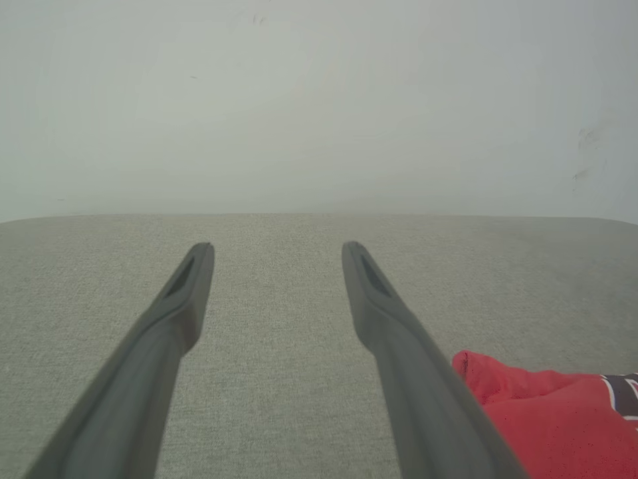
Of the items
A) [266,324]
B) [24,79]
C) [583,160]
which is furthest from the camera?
[583,160]

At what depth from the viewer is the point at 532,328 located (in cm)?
30.5

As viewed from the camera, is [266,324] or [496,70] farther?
[496,70]

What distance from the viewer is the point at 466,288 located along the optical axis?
347 millimetres

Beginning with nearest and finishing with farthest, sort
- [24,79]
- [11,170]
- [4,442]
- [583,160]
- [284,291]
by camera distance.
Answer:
[4,442] → [284,291] → [24,79] → [11,170] → [583,160]

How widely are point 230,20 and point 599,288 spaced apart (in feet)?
2.01

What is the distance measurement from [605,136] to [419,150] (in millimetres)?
439

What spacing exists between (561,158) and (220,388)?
2.796ft

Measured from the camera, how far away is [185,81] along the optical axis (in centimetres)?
52.7

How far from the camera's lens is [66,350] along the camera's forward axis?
228 mm

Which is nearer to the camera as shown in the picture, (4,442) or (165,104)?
(4,442)

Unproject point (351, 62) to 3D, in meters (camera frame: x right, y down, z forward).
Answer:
(0.057, -0.307, 0.560)

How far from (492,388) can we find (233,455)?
16.2 cm

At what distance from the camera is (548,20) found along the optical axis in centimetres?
58.7

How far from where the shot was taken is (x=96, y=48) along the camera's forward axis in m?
0.48

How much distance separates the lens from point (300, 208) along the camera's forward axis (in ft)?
2.25

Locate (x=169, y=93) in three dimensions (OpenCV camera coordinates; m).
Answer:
(-0.257, -0.252, 0.532)

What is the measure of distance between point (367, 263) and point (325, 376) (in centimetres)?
17.1

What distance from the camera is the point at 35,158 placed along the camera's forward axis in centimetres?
54.6

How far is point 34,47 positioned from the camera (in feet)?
1.50

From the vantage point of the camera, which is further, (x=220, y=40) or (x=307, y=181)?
(x=307, y=181)

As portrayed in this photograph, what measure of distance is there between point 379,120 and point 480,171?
266 millimetres

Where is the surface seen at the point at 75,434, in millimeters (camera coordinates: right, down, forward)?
(-39, 32, 49)
